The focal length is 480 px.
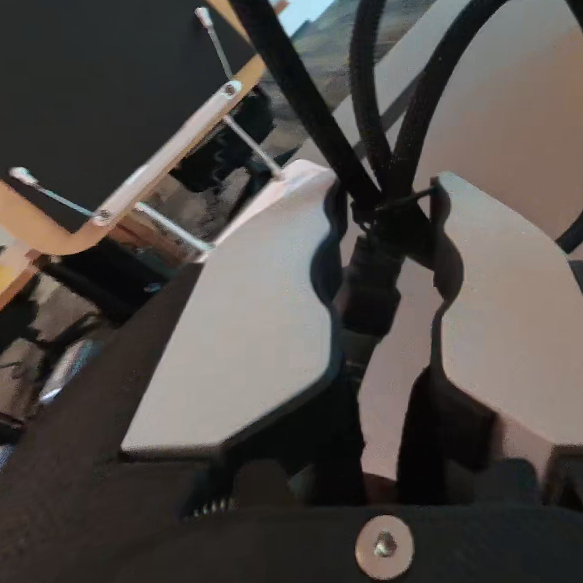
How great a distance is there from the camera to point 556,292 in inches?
3.11

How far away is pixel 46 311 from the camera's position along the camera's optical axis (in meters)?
4.08

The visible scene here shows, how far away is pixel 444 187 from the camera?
108 millimetres

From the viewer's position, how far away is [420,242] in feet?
0.40

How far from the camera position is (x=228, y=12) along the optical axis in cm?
52.8

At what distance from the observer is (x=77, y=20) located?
0.52m

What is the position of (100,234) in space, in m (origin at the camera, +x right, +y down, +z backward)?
(-0.195, -0.071, -0.577)

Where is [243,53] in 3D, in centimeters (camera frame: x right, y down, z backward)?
(-5.0, -27.5, -53.8)

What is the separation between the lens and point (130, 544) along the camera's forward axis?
0.06 meters

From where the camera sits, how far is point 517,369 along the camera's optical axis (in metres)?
0.07

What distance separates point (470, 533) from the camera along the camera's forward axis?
0.05 meters
